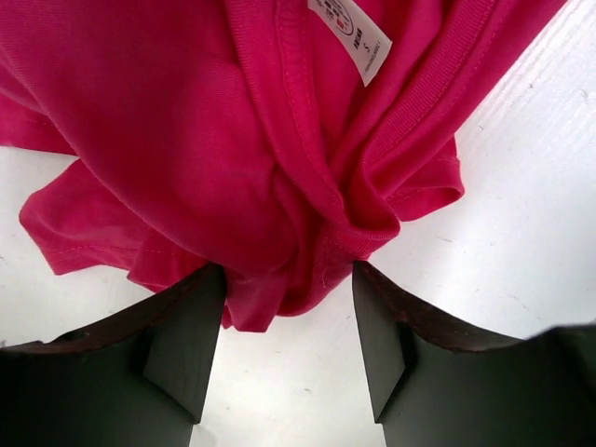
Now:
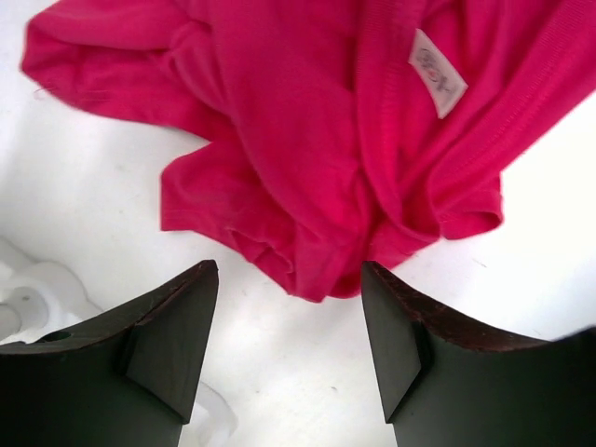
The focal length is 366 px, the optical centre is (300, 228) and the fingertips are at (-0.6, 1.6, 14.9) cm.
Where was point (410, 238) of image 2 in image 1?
[362, 240]
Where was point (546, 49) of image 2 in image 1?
out of view
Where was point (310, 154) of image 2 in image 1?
[200, 166]
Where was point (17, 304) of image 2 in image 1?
out of view
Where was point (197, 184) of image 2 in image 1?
[73, 222]
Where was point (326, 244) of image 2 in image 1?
[254, 273]
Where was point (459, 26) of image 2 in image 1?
out of view
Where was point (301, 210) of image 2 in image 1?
[207, 242]
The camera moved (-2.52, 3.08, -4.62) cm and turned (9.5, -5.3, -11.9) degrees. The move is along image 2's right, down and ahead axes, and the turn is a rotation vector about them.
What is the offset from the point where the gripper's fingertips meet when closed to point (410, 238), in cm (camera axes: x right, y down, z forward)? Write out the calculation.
In image 1: (362, 240)
Lens distortion: small
Corrected for the turn = (362, 240) rotated by (-9.5, 5.3, 11.9) degrees = (389, 319)
Shift in y = 319 - 238 = 81 px
Pixels from centre = 319 - 228 = 91 px
Depth = (focal length * move down - pixels from centre * move ahead) / shift = (366 * 3.08 - 91 * (-4.62)) / 81 = (1127.28 - (-420.42)) / 81 = 1547.7 / 81 = 19.1 cm
Right of the camera = (x - centre x) * depth / focal length = (410 - 300) * 19.1 / 366 = 5.7 cm
Down from the camera = (y - centre y) * depth / focal length = (238 - 228) * 19.1 / 366 = 0.5 cm
From the fingertips = (right, down, depth) - fingertips = (5.7, 0.5, 19.1) - (-0.6, 1.6, 14.9) = (6.3, -1.1, 4.2) cm
Between the fingers? no
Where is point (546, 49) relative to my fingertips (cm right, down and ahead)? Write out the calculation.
In image 1: out of view, so can't triangulate
Depth by eye ~ 17.1 cm
Right of the camera ~ 11.7 cm
Down from the camera ~ -8.5 cm
From the fingertips = (right, down, depth) - fingertips = (11.7, -8.5, 17.1) - (-0.6, 1.6, 14.9) = (12.3, -10.1, 2.2) cm
Between the fingers? no
